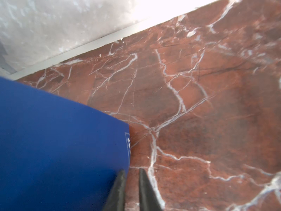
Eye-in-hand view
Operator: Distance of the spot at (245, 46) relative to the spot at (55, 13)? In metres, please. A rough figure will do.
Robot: 0.28 metres.
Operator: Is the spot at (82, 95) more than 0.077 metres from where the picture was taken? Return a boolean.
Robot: True
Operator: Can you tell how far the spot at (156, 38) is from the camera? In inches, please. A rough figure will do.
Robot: 7 inches.
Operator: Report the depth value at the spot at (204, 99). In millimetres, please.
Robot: 155 millimetres.
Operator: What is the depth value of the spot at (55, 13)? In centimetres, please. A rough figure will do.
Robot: 18 centimetres.
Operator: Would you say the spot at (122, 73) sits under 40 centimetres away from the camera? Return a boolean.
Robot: True
